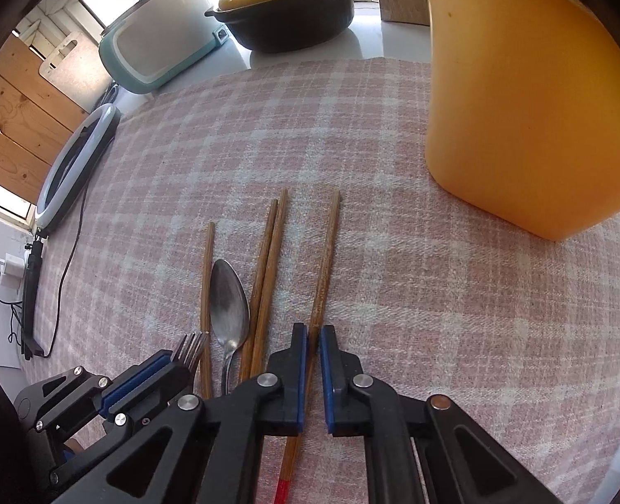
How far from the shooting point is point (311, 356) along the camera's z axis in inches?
4.86

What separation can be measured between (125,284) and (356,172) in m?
0.199

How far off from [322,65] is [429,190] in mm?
164

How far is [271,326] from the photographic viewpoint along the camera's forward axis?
0.134 metres

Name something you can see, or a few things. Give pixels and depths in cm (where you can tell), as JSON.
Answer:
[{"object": "fork", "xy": [192, 346], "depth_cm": 12.4}, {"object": "tub", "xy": [525, 101]}, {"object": "pot", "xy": [291, 15]}, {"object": "spoon", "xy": [227, 303], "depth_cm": 13.5}]

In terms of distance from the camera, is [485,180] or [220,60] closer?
[485,180]

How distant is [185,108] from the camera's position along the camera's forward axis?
0.736 feet

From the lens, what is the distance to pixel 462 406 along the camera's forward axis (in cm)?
9.7

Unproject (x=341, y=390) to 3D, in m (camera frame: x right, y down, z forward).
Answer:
(0.010, 0.045, 0.073)

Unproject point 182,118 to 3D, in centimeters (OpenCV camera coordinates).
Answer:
(-13.5, -14.5, 21.8)

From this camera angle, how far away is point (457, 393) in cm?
10.0

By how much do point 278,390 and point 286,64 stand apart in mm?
274

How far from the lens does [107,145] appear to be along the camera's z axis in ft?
0.846

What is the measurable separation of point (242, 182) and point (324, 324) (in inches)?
4.30

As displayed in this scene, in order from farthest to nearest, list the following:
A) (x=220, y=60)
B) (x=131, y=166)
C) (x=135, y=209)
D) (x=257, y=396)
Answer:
(x=220, y=60)
(x=131, y=166)
(x=135, y=209)
(x=257, y=396)

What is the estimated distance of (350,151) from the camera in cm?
15.6

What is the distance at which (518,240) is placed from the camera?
0.375 ft

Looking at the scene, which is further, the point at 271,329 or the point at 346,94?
the point at 346,94
